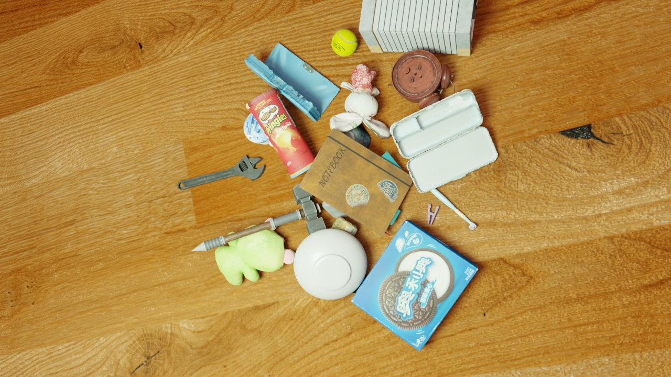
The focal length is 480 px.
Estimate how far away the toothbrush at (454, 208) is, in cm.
114.0
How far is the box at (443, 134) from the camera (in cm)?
111.4
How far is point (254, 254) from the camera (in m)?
1.18
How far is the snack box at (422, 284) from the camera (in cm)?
112.2
